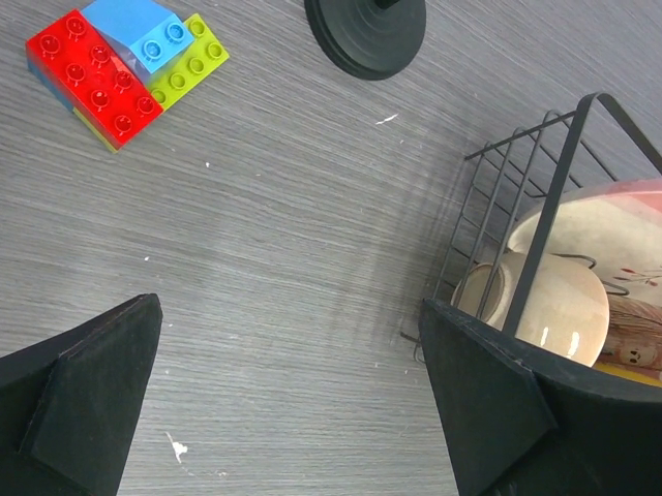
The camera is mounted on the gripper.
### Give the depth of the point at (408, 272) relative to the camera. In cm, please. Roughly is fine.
39

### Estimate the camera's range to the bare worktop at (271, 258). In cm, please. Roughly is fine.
32

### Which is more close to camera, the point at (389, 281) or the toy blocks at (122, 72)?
toy blocks at (122, 72)

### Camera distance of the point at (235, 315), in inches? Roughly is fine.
12

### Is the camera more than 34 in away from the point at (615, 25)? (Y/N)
N

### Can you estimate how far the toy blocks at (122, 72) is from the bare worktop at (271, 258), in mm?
153

